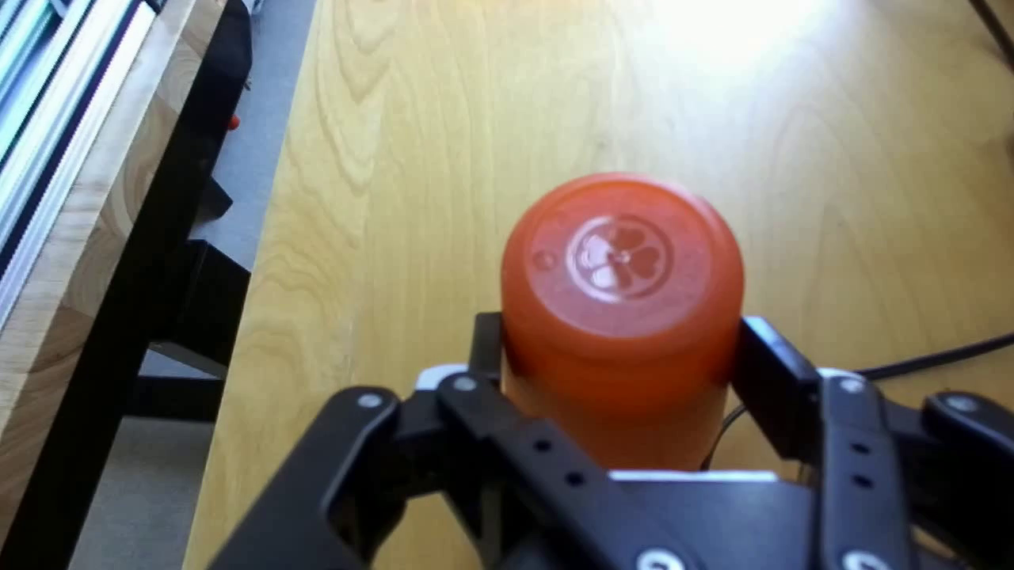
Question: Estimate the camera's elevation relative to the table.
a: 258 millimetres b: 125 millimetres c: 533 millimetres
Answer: a

